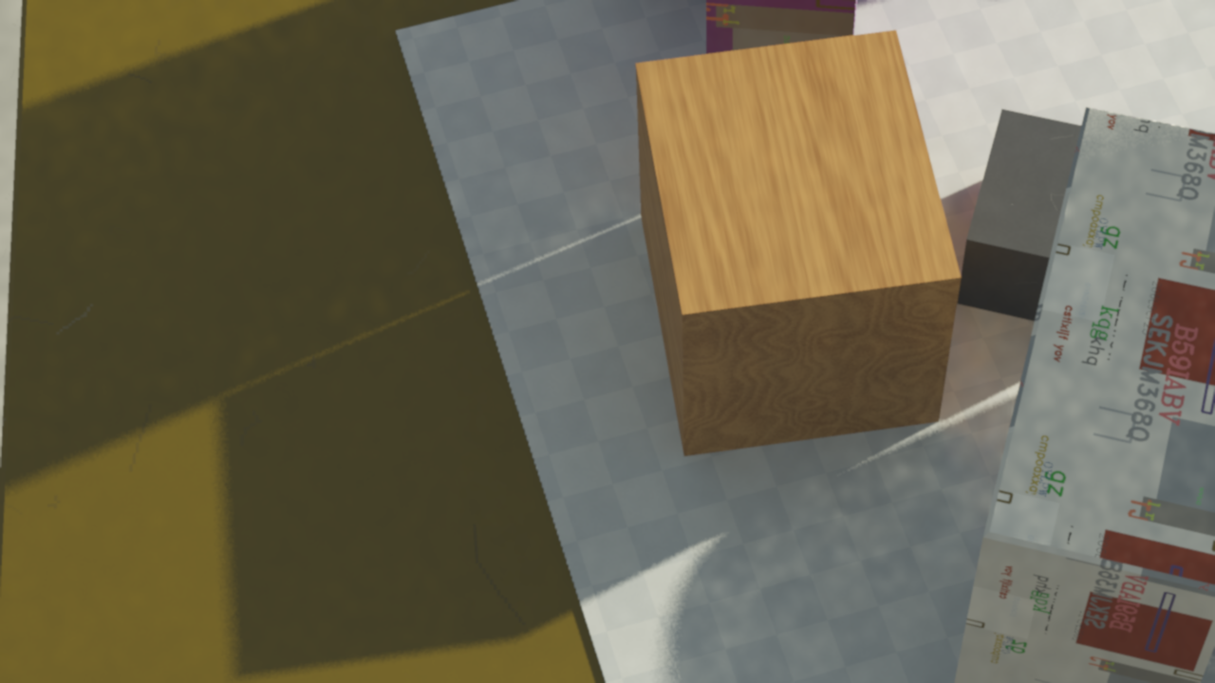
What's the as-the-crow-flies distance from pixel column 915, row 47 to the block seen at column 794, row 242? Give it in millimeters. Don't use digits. One hundred thirty-one millimetres.
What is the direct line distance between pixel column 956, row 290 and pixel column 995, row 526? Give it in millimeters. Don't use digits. One hundred sixty-eight millimetres.
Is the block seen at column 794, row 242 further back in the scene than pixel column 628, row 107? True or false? False.
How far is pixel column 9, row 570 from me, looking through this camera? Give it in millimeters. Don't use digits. Six hundred seven millimetres.
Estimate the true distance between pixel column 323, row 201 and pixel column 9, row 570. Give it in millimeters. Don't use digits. One hundred twenty-nine millimetres.
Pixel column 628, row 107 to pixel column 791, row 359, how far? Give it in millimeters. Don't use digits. One hundred eighteen millimetres.
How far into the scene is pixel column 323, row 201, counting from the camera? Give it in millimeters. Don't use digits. Six hundred sixty-four millimetres.
